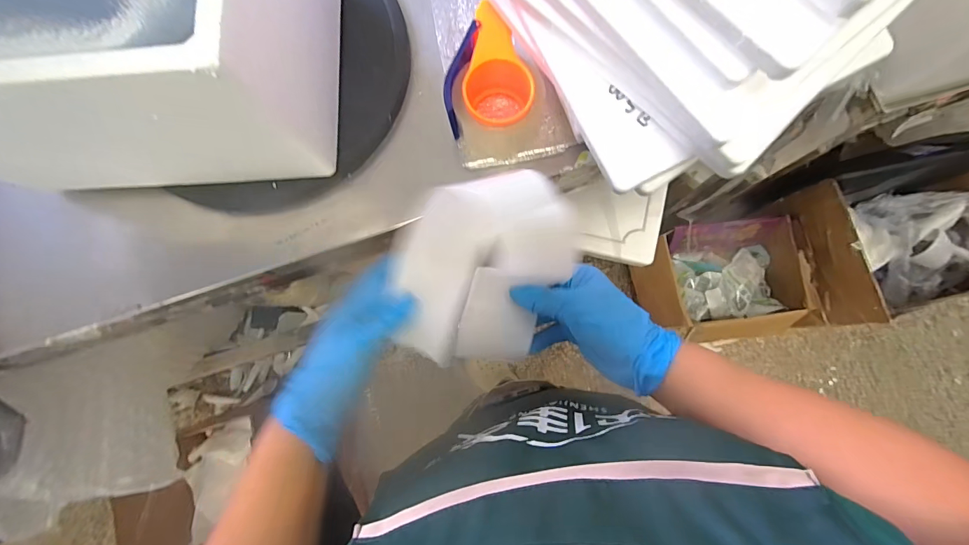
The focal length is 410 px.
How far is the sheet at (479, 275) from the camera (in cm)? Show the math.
Endpoints: (499, 174), (498, 359)
Physical span ≈ 13.7 cm
Span in pixels = sqrt((499 - 498)^2 + (359 - 174)^2) = 185 px
Depth = focal length * physical span / span in pixels = 410 * 13.7 / 185 = 30.4 cm
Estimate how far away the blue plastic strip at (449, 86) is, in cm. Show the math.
Endpoints: (473, 21), (455, 140)
Physical span ≈ 14.0 cm
Span in pixels = sqrt((473 - 455)^2 + (140 - 21)^2) = 120 px
Depth = focal length * physical span / span in pixels = 410 * 14.0 / 120 = 47.8 cm
